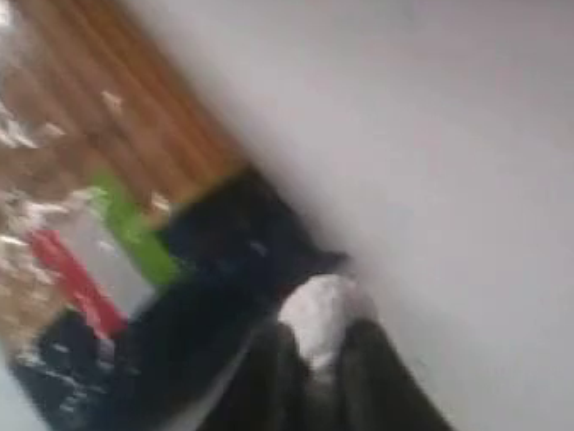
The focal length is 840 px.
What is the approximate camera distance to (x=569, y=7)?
0.237m

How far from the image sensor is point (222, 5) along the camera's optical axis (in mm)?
255

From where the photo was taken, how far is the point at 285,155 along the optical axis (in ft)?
0.809

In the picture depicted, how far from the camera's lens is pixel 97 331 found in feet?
0.729

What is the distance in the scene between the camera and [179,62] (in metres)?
0.255

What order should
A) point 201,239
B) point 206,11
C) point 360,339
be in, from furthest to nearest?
point 206,11, point 201,239, point 360,339

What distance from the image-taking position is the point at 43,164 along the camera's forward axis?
0.227 m

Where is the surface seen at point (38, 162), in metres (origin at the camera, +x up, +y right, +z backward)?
(0.014, -0.067, -0.228)

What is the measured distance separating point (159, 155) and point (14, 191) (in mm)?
40

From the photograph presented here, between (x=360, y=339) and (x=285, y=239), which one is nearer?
(x=360, y=339)

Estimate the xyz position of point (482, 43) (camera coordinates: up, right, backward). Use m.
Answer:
(0.050, 0.057, -0.240)

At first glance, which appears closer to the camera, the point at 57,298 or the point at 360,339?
the point at 360,339

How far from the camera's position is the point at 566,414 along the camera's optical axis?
22.7cm

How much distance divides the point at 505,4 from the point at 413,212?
0.218 feet

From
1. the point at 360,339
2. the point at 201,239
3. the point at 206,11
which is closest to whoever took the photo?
the point at 360,339

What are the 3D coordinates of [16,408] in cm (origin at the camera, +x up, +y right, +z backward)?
(-5.6, -7.9, -25.2)

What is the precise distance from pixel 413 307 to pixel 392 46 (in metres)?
0.076

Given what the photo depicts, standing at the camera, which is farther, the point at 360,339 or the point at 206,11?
the point at 206,11

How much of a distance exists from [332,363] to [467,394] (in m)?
0.135

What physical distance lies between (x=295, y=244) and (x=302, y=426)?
5.06 inches

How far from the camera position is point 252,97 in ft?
0.820

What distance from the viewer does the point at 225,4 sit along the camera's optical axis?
10.03 inches

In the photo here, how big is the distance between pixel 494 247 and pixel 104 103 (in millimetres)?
115
